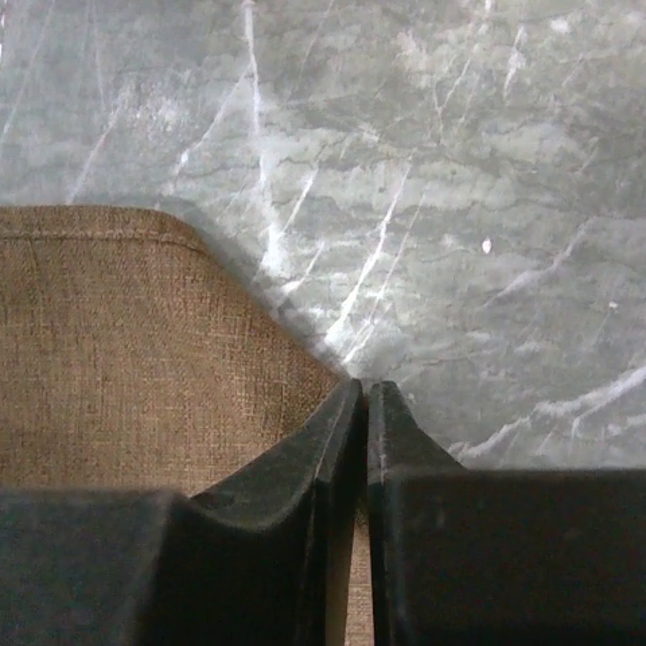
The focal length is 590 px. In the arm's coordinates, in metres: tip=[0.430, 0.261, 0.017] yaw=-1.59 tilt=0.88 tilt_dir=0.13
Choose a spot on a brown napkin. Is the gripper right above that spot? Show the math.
Brown napkin: pixel (53, 350)
Where the gripper would land: (371, 391)
Offset right in the picture ≈ -0.093 m
Offset up in the picture ≈ 0.009 m
Picture right, in the arm's axes = (cos(yaw), sin(yaw)) = (cos(-1.59), sin(-1.59)) = (-0.019, -1.000)
Picture up, in the arm's axes = (-sin(yaw), cos(yaw)) = (1.000, -0.019)
Move = offset right × picture right + offset up × picture up = -0.093 × (-0.019, -1.000) + 0.009 × (1.000, -0.019) = (0.011, 0.093) m
Goal = tip + move = (0.430, 0.261) + (0.011, 0.093) = (0.441, 0.354) m
Length of the move = √(0.011² + 0.093²) = 0.094 m
Lined up (within 0.02 m)? 0.094 ≥ 0.02, so no
